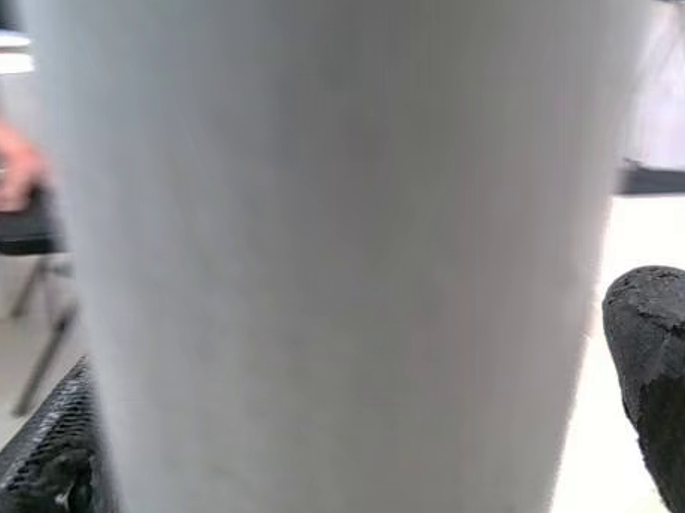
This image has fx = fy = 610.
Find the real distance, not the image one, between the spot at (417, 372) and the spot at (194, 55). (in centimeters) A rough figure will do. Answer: approx. 3 centimeters
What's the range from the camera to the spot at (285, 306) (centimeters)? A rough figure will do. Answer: approx. 5 centimeters
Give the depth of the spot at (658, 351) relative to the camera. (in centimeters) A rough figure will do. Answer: approx. 7 centimeters
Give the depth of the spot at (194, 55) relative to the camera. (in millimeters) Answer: approx. 50 millimeters
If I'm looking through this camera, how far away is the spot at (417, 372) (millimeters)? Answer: approx. 55 millimeters
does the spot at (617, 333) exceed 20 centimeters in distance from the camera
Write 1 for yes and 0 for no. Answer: 0
